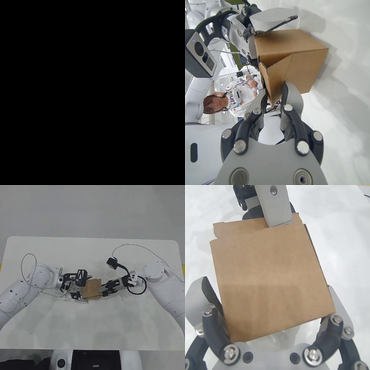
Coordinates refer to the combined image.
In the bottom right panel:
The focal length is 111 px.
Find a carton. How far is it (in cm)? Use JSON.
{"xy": [268, 276], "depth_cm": 8.4}
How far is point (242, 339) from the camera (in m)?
0.078
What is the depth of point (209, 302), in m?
0.084
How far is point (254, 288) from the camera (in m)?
0.082
